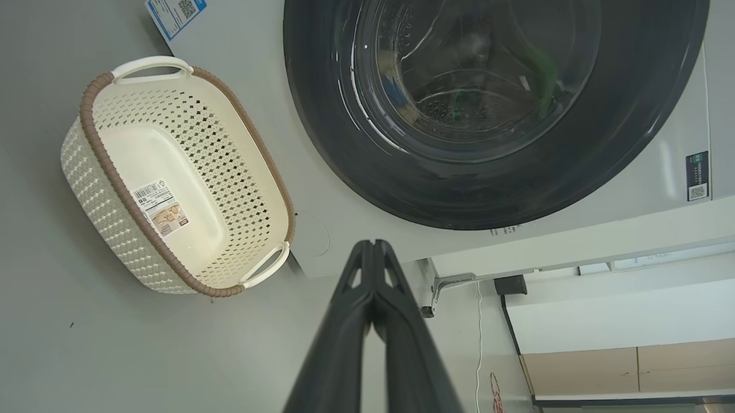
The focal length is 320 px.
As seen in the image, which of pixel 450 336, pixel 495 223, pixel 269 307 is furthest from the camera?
pixel 450 336

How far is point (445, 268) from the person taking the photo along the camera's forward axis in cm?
135.9

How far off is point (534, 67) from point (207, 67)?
482 mm

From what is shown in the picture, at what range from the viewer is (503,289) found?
11.345 ft

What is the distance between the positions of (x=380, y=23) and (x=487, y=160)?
24.0 cm

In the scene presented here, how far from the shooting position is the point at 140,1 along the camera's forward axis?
0.532 meters

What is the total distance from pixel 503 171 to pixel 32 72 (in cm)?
62.1

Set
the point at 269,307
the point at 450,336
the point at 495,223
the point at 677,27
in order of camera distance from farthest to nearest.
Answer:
the point at 450,336 > the point at 269,307 > the point at 495,223 > the point at 677,27

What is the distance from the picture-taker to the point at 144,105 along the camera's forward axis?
0.413 metres

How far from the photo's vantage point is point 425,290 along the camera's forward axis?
1.338 metres

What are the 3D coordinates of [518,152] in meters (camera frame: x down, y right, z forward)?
(-0.071, 0.200, 0.413)

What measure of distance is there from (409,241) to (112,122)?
46.2cm

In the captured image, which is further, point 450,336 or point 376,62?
point 450,336

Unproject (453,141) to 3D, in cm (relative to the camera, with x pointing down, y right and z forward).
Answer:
(-9.4, 12.5, 45.5)

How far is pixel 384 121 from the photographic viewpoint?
476 millimetres

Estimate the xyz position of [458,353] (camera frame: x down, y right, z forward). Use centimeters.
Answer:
(75.3, 46.5, 160.7)

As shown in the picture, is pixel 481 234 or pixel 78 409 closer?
pixel 78 409

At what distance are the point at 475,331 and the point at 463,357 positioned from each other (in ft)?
1.419

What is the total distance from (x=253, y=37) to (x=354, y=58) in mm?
153

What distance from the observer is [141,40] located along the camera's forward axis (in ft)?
1.701

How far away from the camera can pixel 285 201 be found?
50.8 cm

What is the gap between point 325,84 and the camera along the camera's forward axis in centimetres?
43.6

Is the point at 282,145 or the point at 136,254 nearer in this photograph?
the point at 136,254
